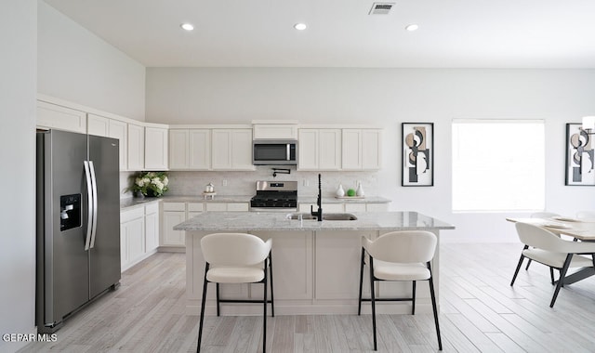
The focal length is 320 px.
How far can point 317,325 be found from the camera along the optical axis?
272 centimetres

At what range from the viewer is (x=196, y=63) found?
213 inches

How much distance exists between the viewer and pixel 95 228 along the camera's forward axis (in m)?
3.03

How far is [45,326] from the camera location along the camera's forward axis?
2.55m

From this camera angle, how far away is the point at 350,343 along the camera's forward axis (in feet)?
8.02

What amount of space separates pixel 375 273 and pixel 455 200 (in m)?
3.95

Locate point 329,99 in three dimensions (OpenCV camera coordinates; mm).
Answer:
(558, -1334, 5617)

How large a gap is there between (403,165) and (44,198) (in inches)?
194

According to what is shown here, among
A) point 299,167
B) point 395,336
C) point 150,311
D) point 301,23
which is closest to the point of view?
point 395,336

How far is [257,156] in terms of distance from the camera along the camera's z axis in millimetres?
5188

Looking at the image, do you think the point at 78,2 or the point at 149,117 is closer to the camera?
the point at 78,2

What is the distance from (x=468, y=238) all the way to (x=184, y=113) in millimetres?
5429

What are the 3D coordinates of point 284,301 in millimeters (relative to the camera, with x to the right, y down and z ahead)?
(-114, 1135, 2930)

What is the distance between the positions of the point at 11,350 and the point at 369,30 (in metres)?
4.60

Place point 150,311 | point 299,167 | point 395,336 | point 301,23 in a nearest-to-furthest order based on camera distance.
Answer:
point 395,336 < point 150,311 < point 301,23 < point 299,167

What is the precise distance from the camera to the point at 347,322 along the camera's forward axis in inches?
109

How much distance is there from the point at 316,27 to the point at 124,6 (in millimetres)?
2165

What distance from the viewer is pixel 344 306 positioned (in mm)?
2932

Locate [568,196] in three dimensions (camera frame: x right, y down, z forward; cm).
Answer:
(476, 35, 567)

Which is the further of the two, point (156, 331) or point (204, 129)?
point (204, 129)

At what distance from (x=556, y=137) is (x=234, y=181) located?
5.68m

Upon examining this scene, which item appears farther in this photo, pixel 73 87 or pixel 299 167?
pixel 299 167

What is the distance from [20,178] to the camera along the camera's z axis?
2.37 metres
